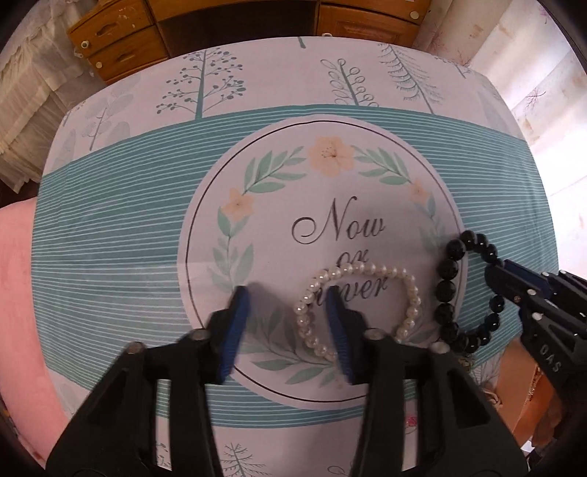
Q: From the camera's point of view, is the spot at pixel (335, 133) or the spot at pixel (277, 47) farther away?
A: The spot at pixel (277, 47)
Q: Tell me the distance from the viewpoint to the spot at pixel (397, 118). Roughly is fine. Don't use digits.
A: One hundred fifty-seven millimetres
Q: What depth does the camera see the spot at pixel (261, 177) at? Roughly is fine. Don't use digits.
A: One hundred forty-four millimetres
